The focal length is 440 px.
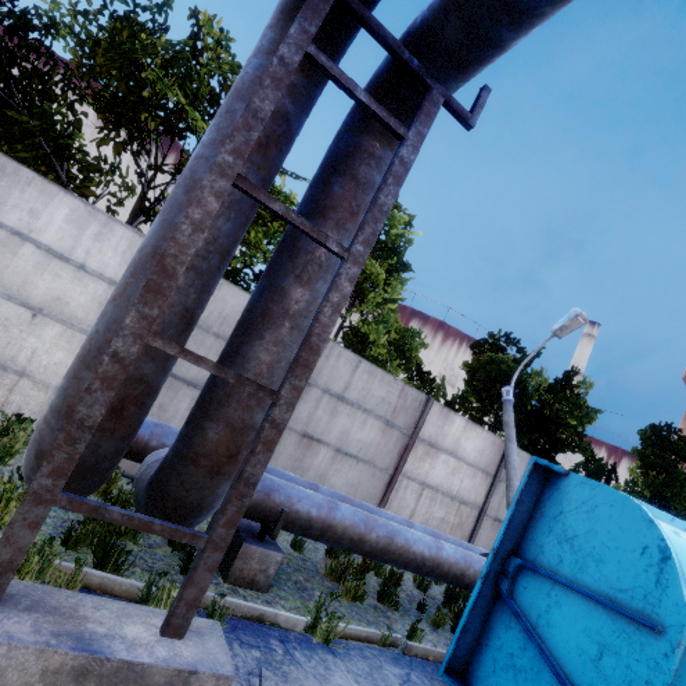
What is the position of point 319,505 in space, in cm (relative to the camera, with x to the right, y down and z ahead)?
(-30, 213, 570)

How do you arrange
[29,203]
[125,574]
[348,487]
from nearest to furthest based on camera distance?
[125,574] → [29,203] → [348,487]

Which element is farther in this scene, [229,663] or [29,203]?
[29,203]

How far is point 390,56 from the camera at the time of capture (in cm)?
361

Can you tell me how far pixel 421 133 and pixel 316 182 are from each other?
92cm

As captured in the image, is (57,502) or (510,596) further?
(510,596)

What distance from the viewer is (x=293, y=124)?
3559 mm

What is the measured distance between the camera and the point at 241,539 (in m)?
5.29

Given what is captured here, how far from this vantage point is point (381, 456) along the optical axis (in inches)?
369

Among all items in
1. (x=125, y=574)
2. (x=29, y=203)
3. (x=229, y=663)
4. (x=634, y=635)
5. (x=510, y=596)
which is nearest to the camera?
(x=229, y=663)

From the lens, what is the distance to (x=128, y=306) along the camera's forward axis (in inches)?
120

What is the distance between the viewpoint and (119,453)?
3182 mm

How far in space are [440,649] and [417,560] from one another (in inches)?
44.0

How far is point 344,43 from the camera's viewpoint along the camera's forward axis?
352cm

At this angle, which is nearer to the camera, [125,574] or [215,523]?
[215,523]

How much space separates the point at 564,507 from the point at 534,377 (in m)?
14.2

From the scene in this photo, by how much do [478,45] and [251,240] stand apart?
8650mm

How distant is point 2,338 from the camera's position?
682 cm

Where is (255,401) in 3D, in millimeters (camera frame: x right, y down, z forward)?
(-650, 448, 3360)

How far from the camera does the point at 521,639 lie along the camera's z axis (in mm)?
4401

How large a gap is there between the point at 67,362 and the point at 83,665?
5.87 meters

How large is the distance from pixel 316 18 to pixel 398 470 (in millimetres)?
8233

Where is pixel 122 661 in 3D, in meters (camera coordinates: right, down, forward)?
(-1.16, 1.70, 2.32)
